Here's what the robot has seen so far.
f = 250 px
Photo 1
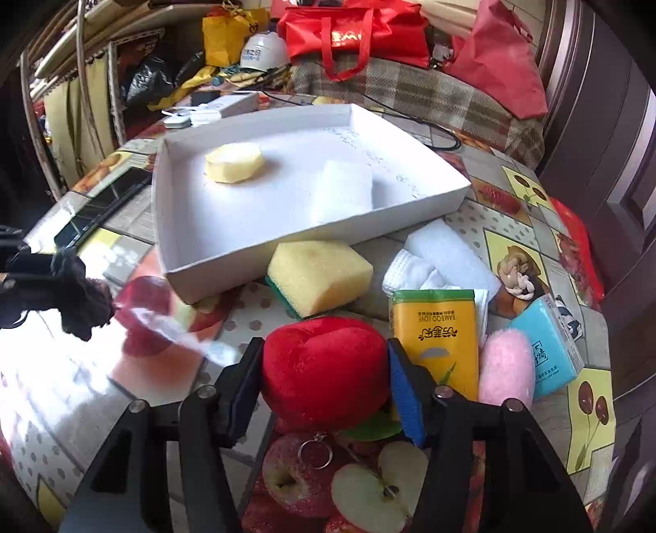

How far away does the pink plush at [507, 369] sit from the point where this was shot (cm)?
11.0 centimeters
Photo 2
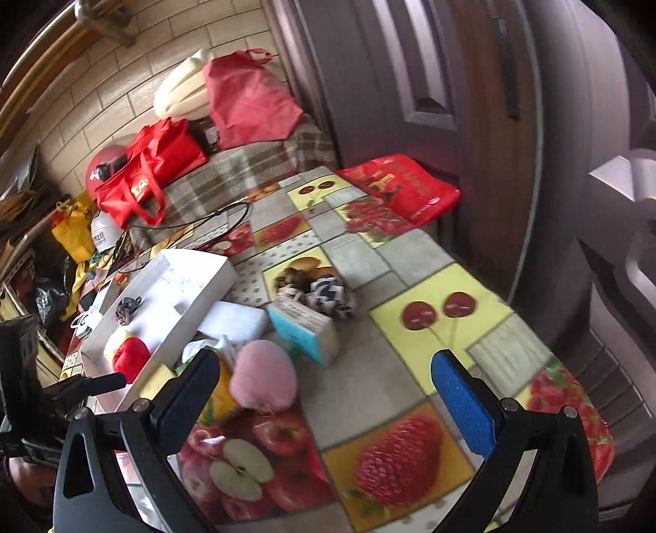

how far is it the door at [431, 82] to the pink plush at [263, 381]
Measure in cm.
66.5 centimeters
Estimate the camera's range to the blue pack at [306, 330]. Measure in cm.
21.7 centimeters
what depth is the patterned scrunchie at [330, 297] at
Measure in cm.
25.6 centimeters
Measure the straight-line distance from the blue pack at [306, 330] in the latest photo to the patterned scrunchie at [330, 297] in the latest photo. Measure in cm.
5.2 centimeters
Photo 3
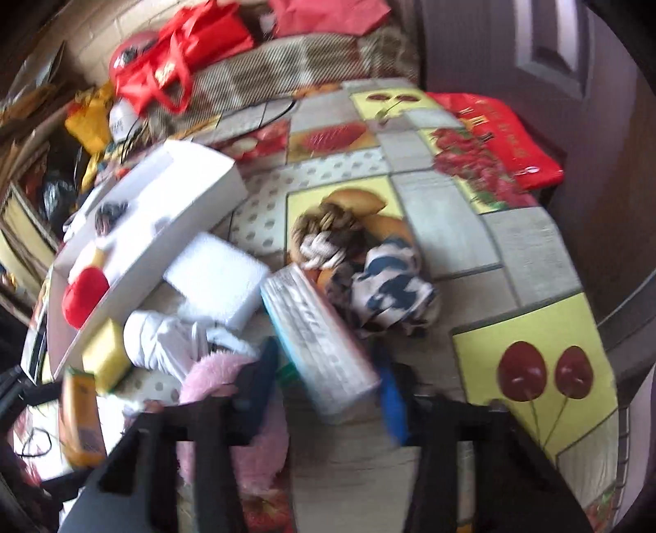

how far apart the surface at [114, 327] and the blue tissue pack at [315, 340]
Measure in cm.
18.1 centimeters
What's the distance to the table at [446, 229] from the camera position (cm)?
17.1 centimeters
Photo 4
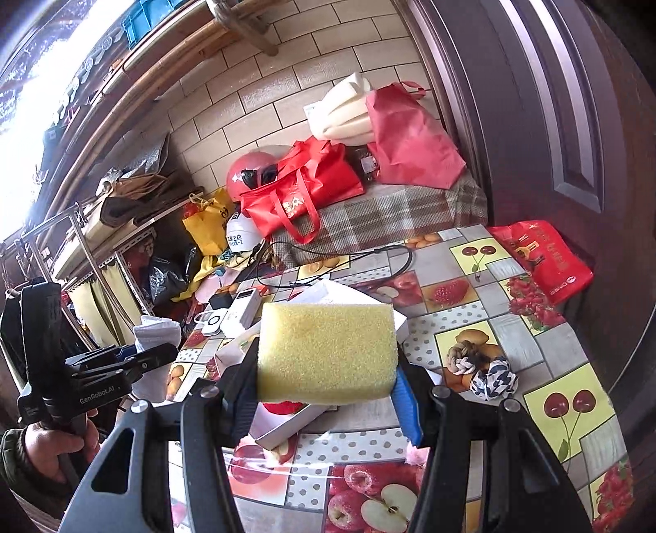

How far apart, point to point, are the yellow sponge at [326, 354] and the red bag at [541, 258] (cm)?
73.6 centimeters
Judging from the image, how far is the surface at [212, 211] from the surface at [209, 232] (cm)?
9.0 centimeters
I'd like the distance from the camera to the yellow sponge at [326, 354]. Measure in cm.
9.4 centimeters
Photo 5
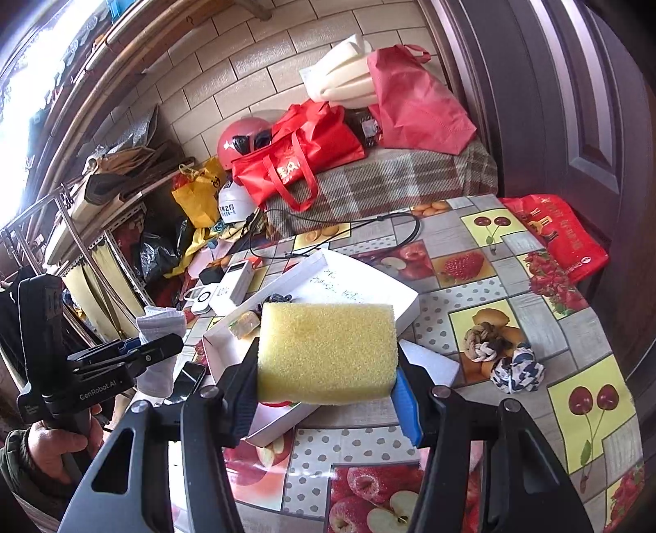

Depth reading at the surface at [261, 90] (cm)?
79.4 centimeters
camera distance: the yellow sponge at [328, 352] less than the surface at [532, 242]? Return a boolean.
true
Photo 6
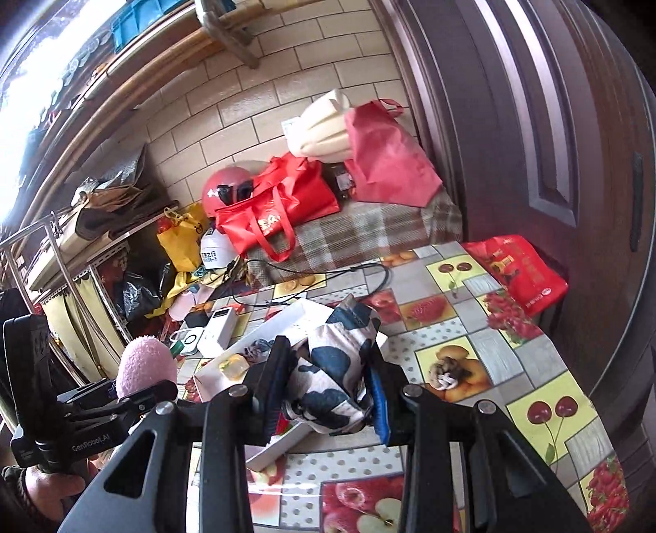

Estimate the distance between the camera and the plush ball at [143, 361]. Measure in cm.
16.4 centimeters
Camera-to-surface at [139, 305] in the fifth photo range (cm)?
95.9 centimeters
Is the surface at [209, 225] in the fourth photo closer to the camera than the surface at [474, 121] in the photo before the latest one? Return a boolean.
false
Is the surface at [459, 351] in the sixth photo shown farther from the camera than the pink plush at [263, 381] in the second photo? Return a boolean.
true
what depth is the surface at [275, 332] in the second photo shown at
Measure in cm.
29.0 centimeters
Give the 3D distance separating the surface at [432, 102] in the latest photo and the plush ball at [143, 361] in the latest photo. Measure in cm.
92.6 centimeters
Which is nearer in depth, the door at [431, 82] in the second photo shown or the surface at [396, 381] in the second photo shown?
the surface at [396, 381] in the second photo shown
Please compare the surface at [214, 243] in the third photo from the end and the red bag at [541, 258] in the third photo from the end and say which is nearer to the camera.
the red bag at [541, 258] in the third photo from the end
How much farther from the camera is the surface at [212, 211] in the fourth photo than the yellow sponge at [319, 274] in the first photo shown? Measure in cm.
81.6 centimeters
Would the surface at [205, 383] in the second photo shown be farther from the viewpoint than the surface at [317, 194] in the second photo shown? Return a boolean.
false
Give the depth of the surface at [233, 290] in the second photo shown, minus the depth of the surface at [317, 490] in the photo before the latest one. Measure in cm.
16.4 centimeters
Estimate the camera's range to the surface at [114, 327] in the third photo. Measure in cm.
15.3 centimeters
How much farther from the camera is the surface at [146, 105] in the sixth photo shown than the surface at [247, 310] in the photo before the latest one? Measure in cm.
34.9 centimeters
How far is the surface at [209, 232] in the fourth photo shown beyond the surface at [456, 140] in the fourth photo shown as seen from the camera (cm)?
26.0 centimeters
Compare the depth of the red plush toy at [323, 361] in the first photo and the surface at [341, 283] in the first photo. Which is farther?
the surface at [341, 283] in the first photo
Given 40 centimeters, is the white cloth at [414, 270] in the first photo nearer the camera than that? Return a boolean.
true
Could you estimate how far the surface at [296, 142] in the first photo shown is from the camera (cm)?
31.1 centimeters
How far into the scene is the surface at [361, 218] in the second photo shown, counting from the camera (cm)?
40.6 centimeters
